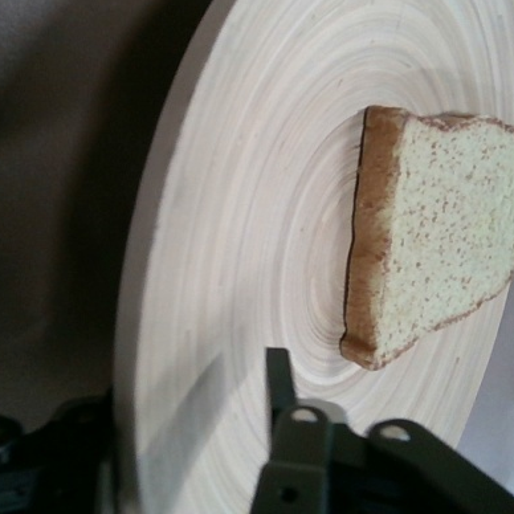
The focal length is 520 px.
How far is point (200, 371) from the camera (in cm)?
14.3
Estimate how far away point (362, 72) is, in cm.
20.5
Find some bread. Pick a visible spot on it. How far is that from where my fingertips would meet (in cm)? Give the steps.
Where the fingertips would meet: pixel (209, 395), depth ~ 16.4 cm
Bread: pixel (444, 188), depth ~ 24.1 cm
Ahead = object depth - fingertip depth = 24.1 - 16.4 = 7.7 cm
Right of the fingertips ~ 10.6 cm
Down from the fingertips ~ -6.8 cm
Total distance = sqrt(ahead**2 + right**2 + down**2) = sqrt(7.7**2 + 10.6**2 + (-6.8)**2) = 14.8 cm
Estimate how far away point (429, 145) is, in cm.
22.4
